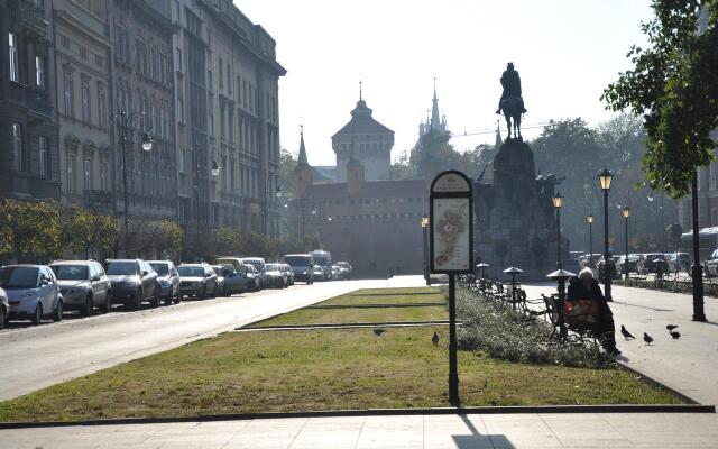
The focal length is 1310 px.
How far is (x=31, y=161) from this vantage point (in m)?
52.2

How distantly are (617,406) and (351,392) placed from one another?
3.18m

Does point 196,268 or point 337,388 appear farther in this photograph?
point 196,268

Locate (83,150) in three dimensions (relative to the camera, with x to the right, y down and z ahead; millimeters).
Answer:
(-13065, -3486, 61969)

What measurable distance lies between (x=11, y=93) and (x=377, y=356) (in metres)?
33.5

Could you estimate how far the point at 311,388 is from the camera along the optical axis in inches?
595

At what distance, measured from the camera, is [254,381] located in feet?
53.0

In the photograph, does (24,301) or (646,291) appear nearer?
(24,301)

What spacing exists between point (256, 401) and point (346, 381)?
6.62 ft

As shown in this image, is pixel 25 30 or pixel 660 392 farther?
pixel 25 30

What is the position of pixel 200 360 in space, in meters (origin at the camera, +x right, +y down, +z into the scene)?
(-2.41, 2.07, 19.86)

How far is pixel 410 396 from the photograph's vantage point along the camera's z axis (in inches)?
559

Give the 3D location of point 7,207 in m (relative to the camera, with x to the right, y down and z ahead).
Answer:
(-11.40, -0.56, 42.34)

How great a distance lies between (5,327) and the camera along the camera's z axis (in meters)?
33.0

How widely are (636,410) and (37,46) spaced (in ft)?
148

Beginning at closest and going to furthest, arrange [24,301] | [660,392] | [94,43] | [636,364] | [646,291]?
[660,392]
[636,364]
[24,301]
[646,291]
[94,43]

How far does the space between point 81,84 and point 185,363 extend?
45.2 meters

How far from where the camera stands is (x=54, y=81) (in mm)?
57062

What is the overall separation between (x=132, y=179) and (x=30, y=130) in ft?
62.7

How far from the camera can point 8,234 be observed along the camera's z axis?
1651 inches

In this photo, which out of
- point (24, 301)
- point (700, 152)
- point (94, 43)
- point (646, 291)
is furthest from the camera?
point (94, 43)

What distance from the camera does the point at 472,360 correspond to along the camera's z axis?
18.4 meters

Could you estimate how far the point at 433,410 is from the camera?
1304 centimetres
